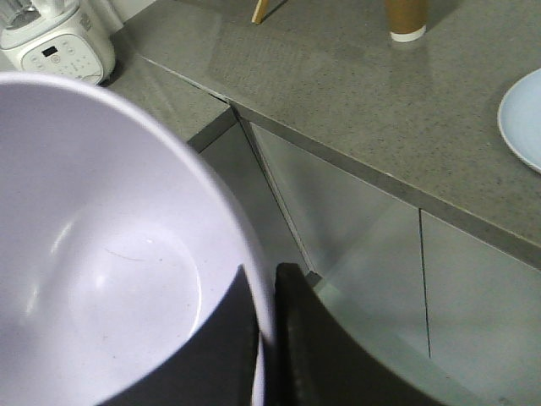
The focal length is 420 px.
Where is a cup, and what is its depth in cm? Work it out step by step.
Location: (407, 14)
Edge pixels: (388, 21), (426, 21)
Apparent size = 426 - 388 = 38 px
Actual size: about 6.2 cm
Distance from the camera = focal length * actual size / apparent size = 420 * 6.2 / 38 = 68.5 cm
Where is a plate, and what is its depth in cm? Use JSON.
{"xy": [519, 113], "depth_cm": 53.7}
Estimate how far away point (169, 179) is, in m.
0.13
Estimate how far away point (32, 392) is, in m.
0.14
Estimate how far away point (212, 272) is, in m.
0.14
